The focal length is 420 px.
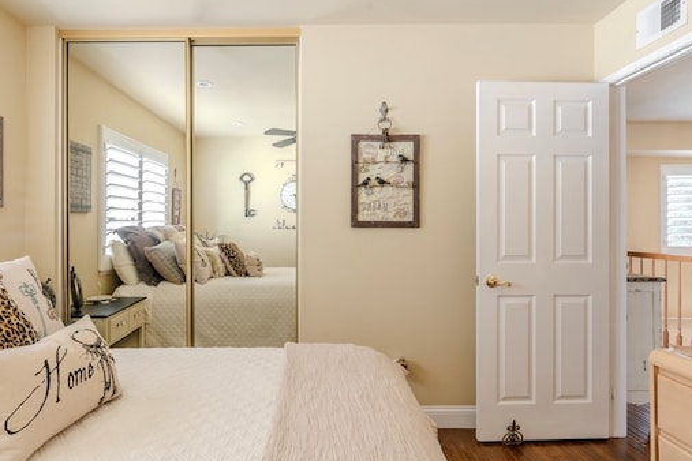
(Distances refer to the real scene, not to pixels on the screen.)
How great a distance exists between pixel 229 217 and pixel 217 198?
0.50ft

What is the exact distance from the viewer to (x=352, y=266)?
275 cm

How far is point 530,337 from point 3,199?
131 inches

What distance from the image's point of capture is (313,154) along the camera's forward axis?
2.73 meters

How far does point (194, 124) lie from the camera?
276 cm

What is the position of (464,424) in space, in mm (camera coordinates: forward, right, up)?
(2792, 765, -1268)

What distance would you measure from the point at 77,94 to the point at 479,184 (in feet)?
8.82

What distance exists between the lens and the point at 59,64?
2.65m

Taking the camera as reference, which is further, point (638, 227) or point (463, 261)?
point (638, 227)

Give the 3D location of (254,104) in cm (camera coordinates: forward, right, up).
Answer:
(280, -62, 85)

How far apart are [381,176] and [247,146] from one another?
922 millimetres

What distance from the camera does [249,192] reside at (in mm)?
2787

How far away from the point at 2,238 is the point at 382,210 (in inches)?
92.4

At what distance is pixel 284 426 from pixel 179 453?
279mm

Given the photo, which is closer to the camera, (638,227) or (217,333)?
(217,333)

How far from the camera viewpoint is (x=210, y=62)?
2.74m

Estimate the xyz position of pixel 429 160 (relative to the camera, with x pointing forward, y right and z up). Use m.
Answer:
(2.78, 0.53, 0.46)

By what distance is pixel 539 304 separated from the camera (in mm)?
2656

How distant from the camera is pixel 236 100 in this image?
2.81 metres

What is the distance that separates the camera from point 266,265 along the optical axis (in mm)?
2775
